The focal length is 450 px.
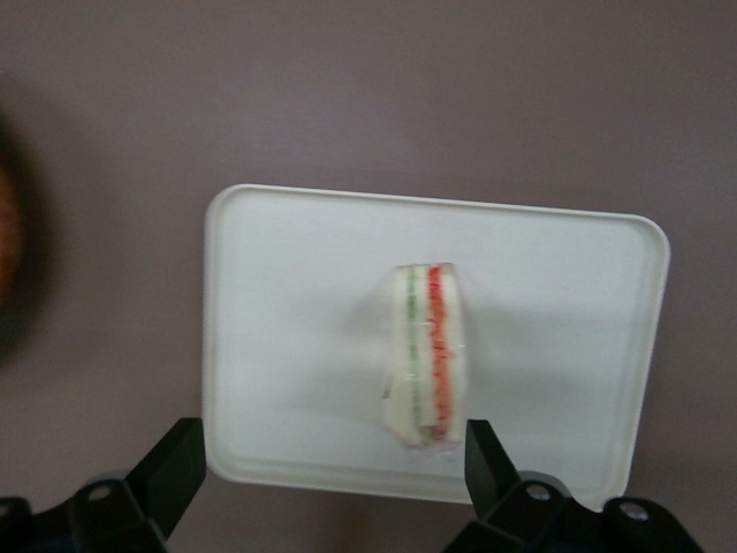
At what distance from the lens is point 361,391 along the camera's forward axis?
39.6 cm

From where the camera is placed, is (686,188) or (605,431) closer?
(686,188)

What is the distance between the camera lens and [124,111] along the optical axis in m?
0.370

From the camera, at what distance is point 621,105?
13.88 inches

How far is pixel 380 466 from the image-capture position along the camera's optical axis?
1.330 ft

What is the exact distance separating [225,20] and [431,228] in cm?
23.6

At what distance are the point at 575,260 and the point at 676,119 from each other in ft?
0.441

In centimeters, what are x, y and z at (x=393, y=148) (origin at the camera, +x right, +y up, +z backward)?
(1.8, 11.0, -36.6)

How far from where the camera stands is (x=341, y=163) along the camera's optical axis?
14.53 inches

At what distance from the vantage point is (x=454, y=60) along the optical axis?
1.160ft

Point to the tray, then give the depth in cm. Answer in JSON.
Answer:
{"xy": [288, 322], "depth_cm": 38.9}

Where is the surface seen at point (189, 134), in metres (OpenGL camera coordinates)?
(-0.152, 0.124, -0.371)

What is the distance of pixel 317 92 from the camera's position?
0.362m

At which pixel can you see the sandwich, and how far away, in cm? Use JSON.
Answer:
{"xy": [428, 353], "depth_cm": 32.1}

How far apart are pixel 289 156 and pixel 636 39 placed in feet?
0.943

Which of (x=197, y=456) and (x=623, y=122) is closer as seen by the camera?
(x=197, y=456)

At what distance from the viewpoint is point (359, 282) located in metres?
0.382

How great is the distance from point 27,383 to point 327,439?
11.09 inches

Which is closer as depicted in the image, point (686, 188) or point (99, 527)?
point (99, 527)
